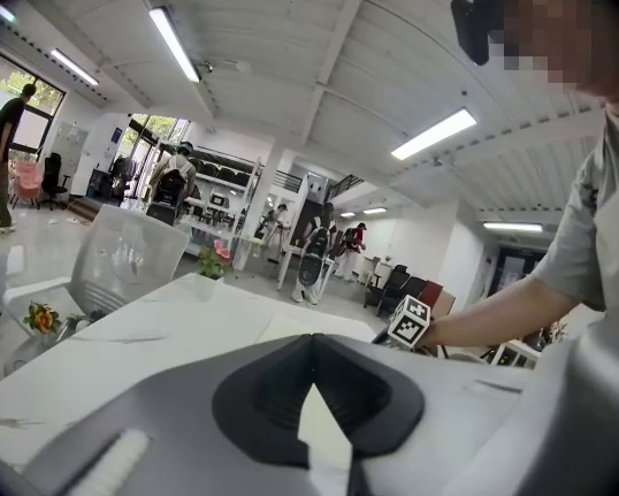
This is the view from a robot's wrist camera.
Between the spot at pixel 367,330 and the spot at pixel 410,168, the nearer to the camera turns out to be the spot at pixel 367,330.
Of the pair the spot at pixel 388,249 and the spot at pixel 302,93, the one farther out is the spot at pixel 388,249.
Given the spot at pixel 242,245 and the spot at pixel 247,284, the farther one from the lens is the spot at pixel 242,245.
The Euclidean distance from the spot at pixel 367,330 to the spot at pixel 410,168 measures 326cm.
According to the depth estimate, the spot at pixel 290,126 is 282cm from the camera.
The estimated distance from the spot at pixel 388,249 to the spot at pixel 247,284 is 375cm.
